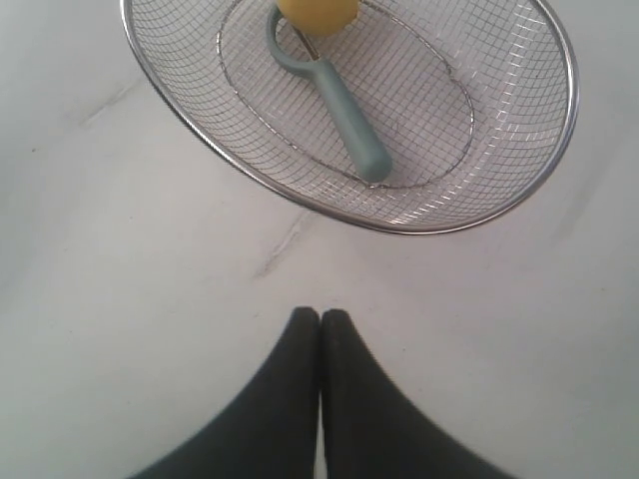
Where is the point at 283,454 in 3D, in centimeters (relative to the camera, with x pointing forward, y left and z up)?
(6.2, 0.4, -3.0)

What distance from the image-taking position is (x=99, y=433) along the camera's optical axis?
0.330 m

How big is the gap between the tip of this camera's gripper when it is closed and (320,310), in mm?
209

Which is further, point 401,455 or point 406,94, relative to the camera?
point 406,94

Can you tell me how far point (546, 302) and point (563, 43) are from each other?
0.155 meters

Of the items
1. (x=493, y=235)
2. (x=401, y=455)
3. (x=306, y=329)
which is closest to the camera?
(x=401, y=455)

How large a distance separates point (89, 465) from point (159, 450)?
0.158ft

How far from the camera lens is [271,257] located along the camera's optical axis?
344mm

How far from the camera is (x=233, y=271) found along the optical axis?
1.134ft

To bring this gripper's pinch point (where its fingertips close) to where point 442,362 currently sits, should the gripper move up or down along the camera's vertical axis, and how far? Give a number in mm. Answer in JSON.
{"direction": "down", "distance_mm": 58}

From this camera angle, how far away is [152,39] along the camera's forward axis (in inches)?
13.57

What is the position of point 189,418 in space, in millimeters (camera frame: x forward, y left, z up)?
(326, 85, -132)

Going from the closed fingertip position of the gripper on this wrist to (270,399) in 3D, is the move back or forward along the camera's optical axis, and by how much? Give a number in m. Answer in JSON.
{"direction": "back", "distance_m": 0.042}

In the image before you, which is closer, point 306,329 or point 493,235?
point 306,329

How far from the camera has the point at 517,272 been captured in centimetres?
31.6

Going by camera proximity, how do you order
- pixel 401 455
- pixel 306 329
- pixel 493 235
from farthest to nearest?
pixel 493 235 → pixel 306 329 → pixel 401 455

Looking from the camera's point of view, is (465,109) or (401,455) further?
(465,109)

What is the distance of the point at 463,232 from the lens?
0.326m

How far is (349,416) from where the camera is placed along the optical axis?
0.073m

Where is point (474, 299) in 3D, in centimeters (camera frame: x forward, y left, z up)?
(31.5, -10.0, -5.2)

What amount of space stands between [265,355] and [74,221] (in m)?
0.175

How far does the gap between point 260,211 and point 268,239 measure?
2.2cm

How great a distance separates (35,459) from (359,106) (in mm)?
325

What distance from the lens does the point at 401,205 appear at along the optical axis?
32.0 centimetres

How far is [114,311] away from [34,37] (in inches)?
9.31

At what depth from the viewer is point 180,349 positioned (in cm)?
33.8

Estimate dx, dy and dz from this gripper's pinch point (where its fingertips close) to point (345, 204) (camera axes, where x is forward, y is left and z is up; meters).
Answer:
(0.206, -0.019, 0.041)
